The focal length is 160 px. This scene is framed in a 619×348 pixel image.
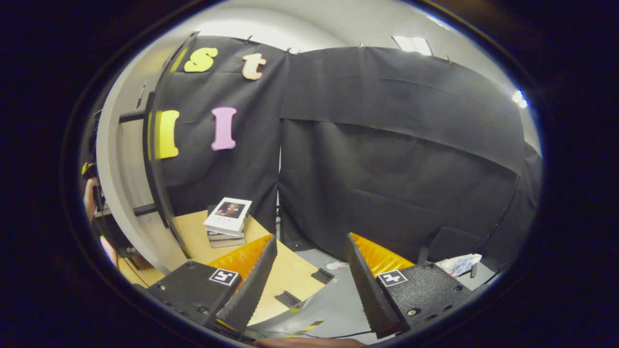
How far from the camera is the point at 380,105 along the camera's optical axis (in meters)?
0.75

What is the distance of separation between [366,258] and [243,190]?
3.711 feet

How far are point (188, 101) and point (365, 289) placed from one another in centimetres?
109.3

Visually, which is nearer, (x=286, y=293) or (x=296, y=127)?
(x=286, y=293)

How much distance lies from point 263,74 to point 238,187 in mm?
1006

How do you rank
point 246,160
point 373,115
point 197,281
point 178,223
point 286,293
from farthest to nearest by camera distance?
point 246,160
point 373,115
point 178,223
point 286,293
point 197,281

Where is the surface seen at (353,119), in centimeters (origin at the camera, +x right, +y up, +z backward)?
(29.4, 48.7, -87.7)

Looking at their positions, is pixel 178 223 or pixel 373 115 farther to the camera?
pixel 373 115

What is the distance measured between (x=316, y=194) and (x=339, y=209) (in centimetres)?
22.7

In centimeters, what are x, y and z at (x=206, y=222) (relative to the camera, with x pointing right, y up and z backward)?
(-39.3, -14.9, -52.6)

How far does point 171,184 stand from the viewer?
2.178ft

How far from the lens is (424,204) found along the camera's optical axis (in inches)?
33.40

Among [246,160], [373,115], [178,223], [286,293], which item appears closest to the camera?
[286,293]

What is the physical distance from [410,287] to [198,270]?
11.7 centimetres

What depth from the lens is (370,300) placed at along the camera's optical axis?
63 millimetres

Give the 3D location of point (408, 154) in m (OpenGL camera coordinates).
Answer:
(0.619, 0.234, -0.798)

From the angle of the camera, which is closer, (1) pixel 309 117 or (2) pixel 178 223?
(2) pixel 178 223

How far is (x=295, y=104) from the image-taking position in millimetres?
1029

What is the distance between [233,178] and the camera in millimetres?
1020

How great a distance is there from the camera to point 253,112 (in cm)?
98.6

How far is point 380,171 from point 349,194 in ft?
0.94

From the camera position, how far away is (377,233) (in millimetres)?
1095

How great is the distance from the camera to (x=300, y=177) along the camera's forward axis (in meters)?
1.25
